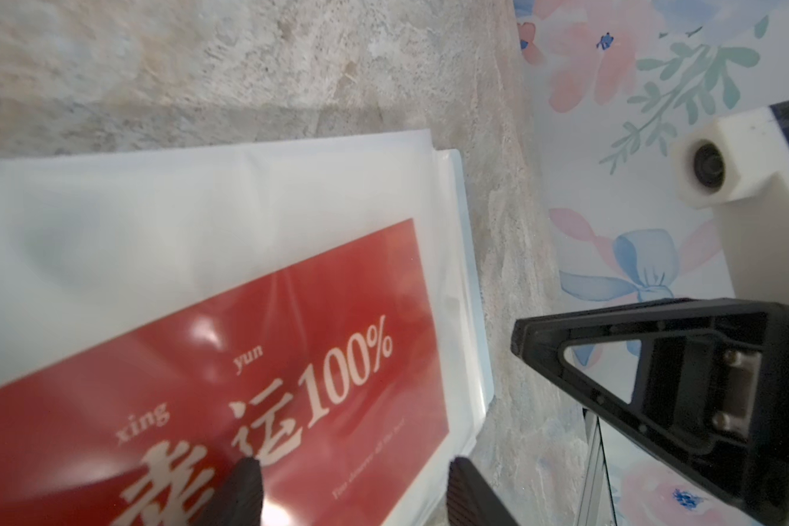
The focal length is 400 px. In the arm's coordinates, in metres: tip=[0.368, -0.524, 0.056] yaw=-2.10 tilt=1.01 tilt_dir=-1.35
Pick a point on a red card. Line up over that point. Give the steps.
Red card: pixel (291, 372)
Going straight down, the gripper lands at: (295, 450)
Gap right in the image: about -0.004 m
Gap up in the image: about 0.020 m
Image right, in the arm's axes = (cos(yaw), sin(yaw)) = (cos(-2.10), sin(-2.10)) = (-0.505, -0.863)
Image up, in the arm's axes = (-sin(yaw), cos(yaw)) = (0.863, -0.505)
Move = gap right * image right + gap up * image up = -0.004 * (-0.505, -0.863) + 0.020 * (0.863, -0.505) = (0.019, -0.007) m
Goal = tip + move = (0.368, -0.524) + (0.019, -0.007) = (0.387, -0.531) m
Length of the move = sqrt(0.019^2 + (-0.007)^2) = 0.02025 m
Lined up before the move (within 0.02 m)? 0.02025 >= 0.02, so no
